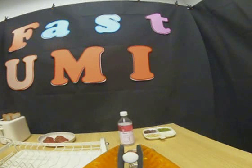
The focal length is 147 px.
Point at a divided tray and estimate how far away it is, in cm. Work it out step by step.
Pixel: (159, 133)
Opposite edges: (142, 134), (176, 132)
Size in the image = sqrt((176 - 142)^2 + (134 - 132)^2) = 34 px
Actual size: about 16.3 cm
Depth = focal length * actual size / size in the image = 147 * 16.3 / 34 = 70.5 cm
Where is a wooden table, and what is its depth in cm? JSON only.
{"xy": [216, 153], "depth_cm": 40.0}
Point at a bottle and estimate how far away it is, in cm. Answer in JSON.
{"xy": [125, 128], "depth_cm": 59.3}
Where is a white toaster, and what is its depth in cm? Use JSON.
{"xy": [11, 128], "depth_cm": 56.4}
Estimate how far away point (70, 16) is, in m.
0.790
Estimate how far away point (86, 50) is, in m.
0.815
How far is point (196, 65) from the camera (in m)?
0.896
